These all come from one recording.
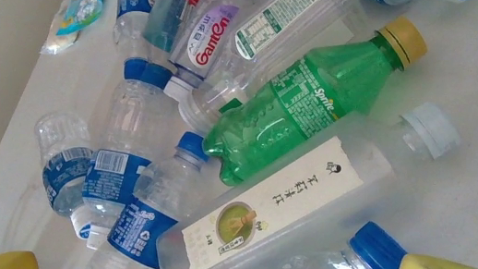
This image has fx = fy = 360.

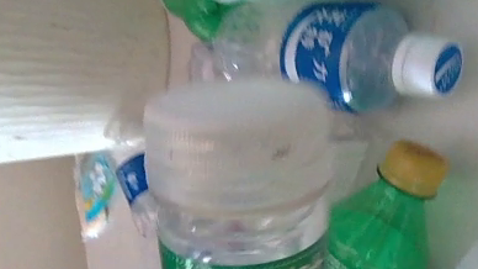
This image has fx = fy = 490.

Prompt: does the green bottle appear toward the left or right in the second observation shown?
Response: right

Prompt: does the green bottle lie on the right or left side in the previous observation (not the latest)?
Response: right

